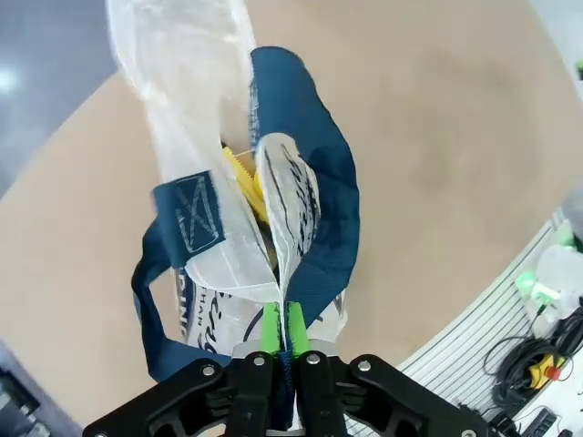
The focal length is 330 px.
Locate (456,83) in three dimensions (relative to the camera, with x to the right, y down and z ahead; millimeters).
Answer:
(205, -197, 359)

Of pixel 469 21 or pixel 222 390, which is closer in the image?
pixel 222 390

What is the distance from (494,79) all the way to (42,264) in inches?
26.07

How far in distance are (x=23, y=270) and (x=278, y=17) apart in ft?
1.54

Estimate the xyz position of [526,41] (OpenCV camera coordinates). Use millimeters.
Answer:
(354, -302, 357)

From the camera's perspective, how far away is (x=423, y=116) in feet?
1.18

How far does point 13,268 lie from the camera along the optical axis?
343mm

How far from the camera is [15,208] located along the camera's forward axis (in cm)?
32.1

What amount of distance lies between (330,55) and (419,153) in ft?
0.51

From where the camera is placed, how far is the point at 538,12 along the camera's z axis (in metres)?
0.35

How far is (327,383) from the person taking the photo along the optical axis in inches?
3.55

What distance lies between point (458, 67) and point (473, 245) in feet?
0.78

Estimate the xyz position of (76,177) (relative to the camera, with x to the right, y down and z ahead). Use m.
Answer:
(-0.263, -0.069, 0.325)

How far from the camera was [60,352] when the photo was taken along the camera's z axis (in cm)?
37.1

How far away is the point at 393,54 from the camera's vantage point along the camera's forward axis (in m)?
0.34

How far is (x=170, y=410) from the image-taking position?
0.08 metres

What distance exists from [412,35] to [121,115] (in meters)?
0.36

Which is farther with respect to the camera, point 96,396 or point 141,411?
point 96,396

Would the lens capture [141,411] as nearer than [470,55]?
Yes

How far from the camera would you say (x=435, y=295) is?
0.40m

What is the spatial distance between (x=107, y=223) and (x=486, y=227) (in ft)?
1.58
